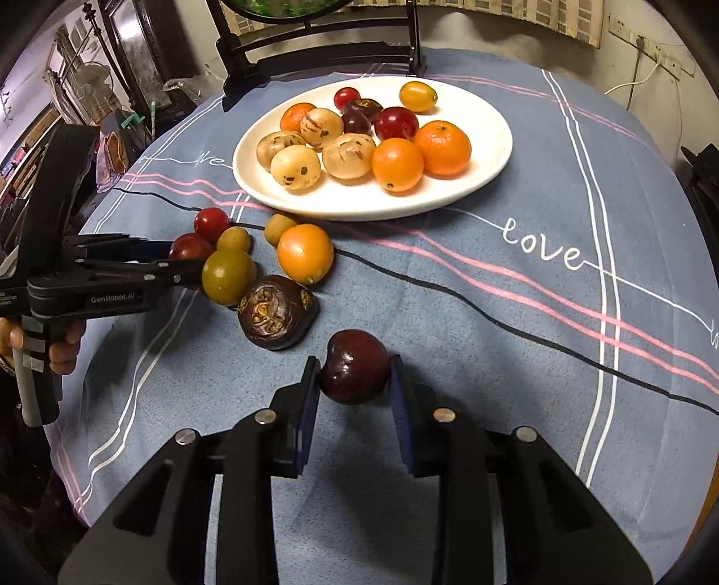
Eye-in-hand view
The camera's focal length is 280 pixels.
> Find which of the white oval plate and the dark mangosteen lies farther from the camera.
Comparing the dark mangosteen and the white oval plate, the more distant object is the white oval plate.
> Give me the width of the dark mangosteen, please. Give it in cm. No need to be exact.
A gripper closing on the dark mangosteen needs an opening of about 4 centimeters.
